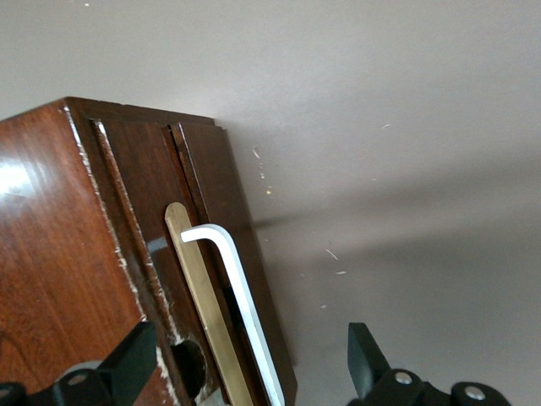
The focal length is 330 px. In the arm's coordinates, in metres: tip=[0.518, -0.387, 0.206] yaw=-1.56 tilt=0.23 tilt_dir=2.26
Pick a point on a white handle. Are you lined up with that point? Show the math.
White handle: pixel (241, 309)
Going straight down, the gripper lands at: (298, 218)
Offset right in the image ≈ -0.020 m
Offset up in the image ≈ -0.019 m
Image right, in the arm's axes = (cos(yaw), sin(yaw)) = (cos(-1.56), sin(-1.56)) = (0.011, -1.000)
Image up, in the arm's axes = (-sin(yaw), cos(yaw)) = (1.000, 0.011)
Move = offset right × image right + offset up × image up = -0.020 × (0.011, -1.000) + (-0.019) × (1.000, 0.011) = (-0.019, 0.020) m
Goal = tip + move = (0.518, -0.387) + (-0.019, 0.020) = (0.499, -0.367) m
Length of the move = √((-0.019)² + 0.020²) = 0.028 m
Lined up (within 0.02 m)? 0.028 ≥ 0.02, so no
